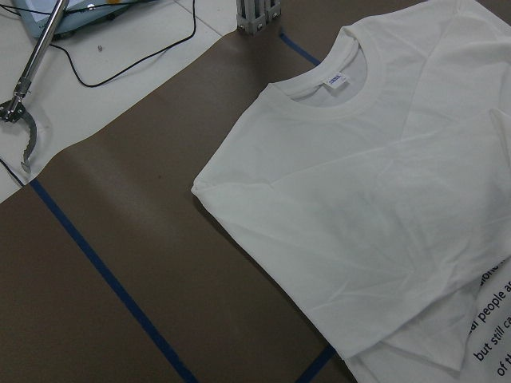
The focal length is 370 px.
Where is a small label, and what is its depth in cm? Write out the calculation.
Pixel: (334, 81)
Edges: (328, 86), (344, 75)
Size in the image = √((344 - 328)² + (86 - 75)²) = 19 px
True size ≈ 2.9 cm
Depth = focal length · true size / size in the image = 370 · 2.9 / 19 = 56.5 cm
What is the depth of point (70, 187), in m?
0.470
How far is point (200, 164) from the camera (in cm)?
47.6
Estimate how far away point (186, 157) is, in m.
0.482
